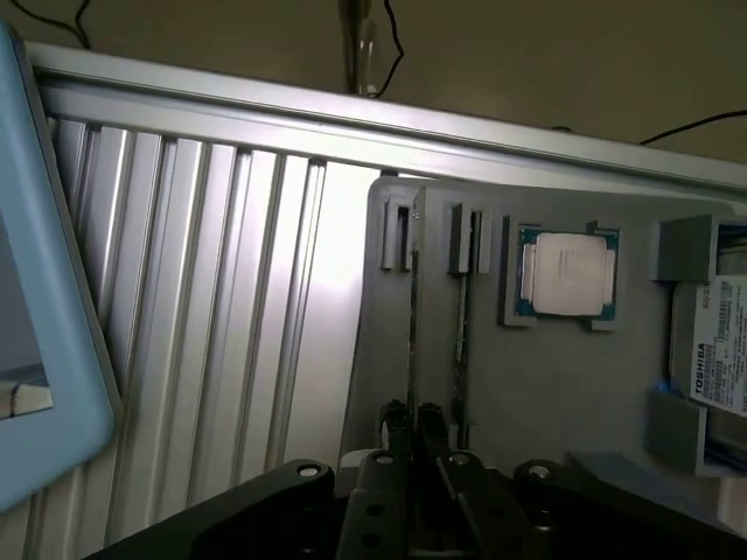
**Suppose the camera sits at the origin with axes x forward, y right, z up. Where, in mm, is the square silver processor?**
(236, 100, 9)

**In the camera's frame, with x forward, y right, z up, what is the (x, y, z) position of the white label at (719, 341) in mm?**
(212, 162, -26)

